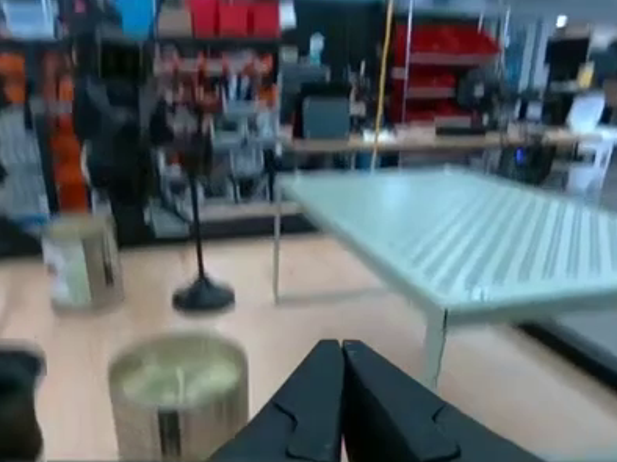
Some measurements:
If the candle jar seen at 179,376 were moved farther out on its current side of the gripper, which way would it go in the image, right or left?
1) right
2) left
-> 2) left
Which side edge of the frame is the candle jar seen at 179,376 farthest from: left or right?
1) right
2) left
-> 1) right
